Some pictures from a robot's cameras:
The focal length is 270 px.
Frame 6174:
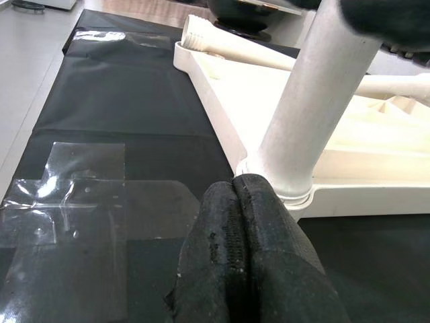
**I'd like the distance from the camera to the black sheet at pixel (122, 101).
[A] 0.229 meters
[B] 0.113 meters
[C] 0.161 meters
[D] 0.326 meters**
D

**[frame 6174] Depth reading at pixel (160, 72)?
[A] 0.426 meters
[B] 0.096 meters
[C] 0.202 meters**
A

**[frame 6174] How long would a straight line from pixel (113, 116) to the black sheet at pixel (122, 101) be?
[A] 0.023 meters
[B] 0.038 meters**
B

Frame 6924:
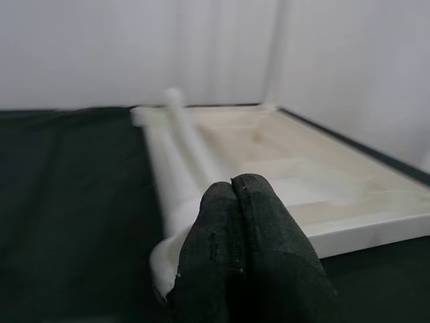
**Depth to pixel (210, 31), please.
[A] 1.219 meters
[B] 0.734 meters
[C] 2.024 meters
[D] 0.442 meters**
B

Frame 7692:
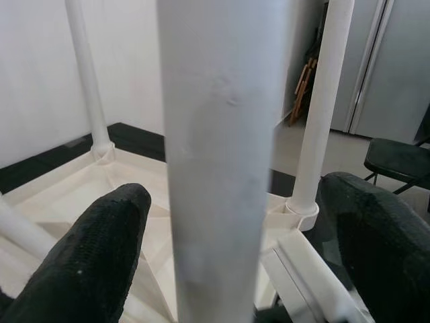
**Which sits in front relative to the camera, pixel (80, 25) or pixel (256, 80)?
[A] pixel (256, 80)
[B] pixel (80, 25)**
A

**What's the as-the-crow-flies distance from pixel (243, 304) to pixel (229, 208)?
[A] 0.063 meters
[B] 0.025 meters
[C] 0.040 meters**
C

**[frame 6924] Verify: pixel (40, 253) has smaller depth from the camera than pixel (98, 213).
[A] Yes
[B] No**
A

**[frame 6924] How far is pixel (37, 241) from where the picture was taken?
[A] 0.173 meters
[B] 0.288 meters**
B

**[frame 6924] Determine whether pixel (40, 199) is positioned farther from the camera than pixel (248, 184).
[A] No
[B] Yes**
B

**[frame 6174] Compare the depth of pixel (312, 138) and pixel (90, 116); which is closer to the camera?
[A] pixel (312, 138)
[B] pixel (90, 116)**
A

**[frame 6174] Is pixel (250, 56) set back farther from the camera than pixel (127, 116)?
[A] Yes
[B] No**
A

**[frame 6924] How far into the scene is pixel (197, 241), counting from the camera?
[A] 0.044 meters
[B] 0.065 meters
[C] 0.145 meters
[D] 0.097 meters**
B

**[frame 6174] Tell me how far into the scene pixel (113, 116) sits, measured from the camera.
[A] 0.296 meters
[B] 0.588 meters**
A

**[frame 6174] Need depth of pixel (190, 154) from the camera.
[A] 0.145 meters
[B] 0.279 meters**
B

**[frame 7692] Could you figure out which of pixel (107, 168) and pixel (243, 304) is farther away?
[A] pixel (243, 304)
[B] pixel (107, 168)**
B

